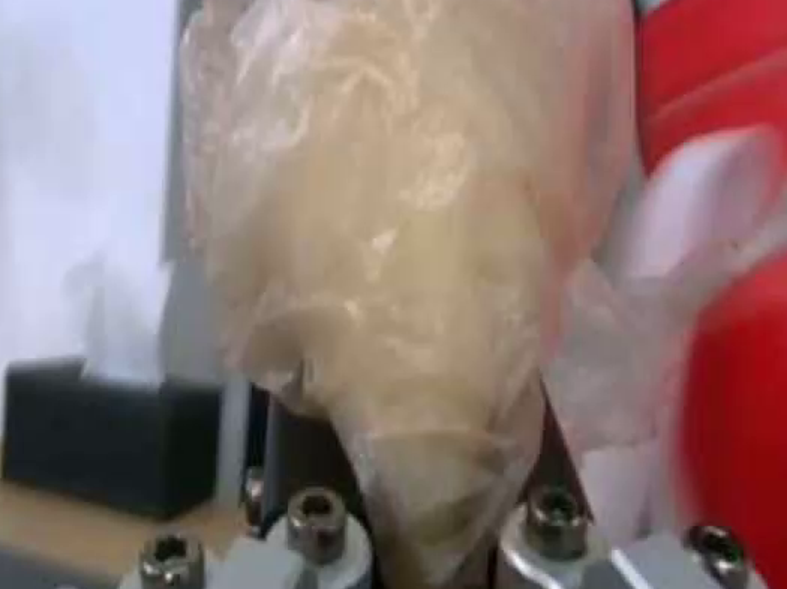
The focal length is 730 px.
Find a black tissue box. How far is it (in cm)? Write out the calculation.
Position in the image: (116, 445)
Edges: (3, 415), (214, 459)
Apparent size = √((214 − 3)² + (459 − 415)²) = 216 px
Actual size ≈ 22.2 cm
Distance from the camera = focal length × actual size / apparent size = 730 × 22.2 / 216 = 75.0 cm
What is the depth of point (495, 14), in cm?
10.7
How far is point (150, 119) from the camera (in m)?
0.842
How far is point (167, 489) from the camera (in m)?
0.718
